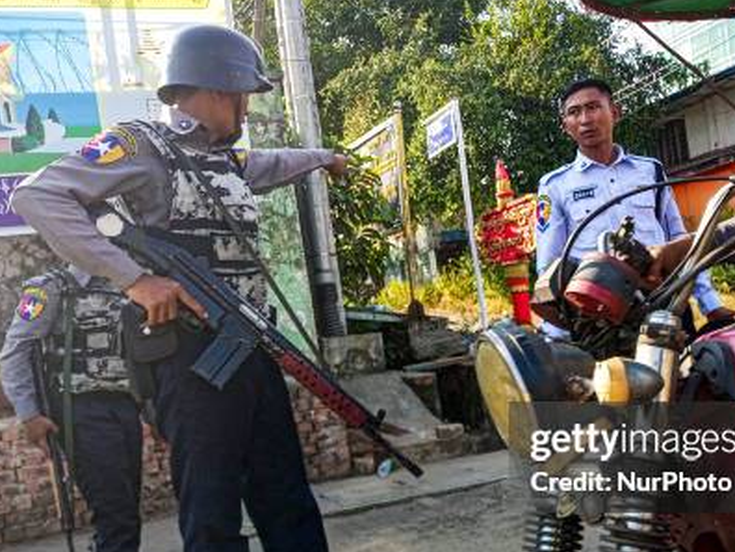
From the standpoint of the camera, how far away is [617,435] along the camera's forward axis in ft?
4.02

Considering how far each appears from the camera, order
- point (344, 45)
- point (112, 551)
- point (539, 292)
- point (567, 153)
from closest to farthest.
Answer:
point (539, 292), point (112, 551), point (567, 153), point (344, 45)

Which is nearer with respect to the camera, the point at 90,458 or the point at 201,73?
the point at 201,73

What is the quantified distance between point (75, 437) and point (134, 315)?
1.11 m

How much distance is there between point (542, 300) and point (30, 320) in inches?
88.8

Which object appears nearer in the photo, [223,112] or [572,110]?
[223,112]

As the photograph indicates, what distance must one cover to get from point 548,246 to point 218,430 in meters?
1.98

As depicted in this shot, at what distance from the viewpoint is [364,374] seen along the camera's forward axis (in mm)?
6319

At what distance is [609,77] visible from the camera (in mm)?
17010

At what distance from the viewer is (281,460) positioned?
2.34 metres

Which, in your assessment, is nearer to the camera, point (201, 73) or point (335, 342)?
point (201, 73)

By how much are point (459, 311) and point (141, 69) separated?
7.61 meters

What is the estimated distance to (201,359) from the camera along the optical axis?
2187mm

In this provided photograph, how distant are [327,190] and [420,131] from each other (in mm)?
10041

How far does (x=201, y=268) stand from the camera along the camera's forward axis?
2.33 m

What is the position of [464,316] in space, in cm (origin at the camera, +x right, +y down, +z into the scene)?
(143, 60, 1191)

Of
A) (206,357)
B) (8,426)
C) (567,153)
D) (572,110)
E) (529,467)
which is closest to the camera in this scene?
(529,467)

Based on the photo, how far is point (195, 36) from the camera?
2432 millimetres

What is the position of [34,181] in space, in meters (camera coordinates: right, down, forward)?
(-0.86, -0.24, 2.18)

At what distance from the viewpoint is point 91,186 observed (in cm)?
220

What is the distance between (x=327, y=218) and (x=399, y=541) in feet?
10.0

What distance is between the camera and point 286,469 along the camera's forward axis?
2.34m

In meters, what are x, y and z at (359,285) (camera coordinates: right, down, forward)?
(-0.08, 0.09, 8.00)
